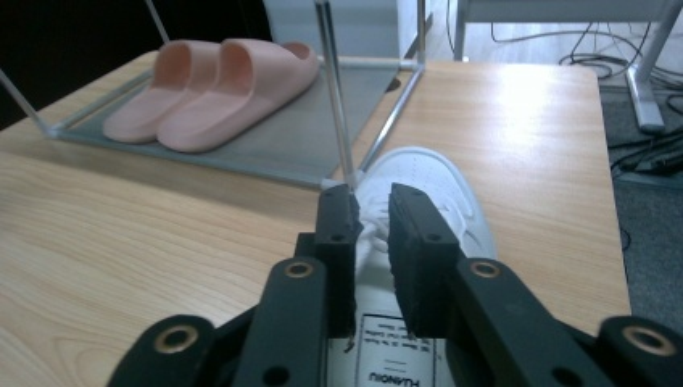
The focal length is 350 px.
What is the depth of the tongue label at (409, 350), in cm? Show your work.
True size ≈ 3.5 cm
Opposite edges: (359, 349), (436, 352)
Size in the image = √((436 − 359)² + (352 − 349)²) = 77 px
Distance from the camera = focal length × true size ÷ size in the image = 350 × 3.5 ÷ 77 = 15.9 cm
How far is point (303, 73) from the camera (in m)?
0.473
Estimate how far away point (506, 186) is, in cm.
30.8
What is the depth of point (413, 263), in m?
0.080
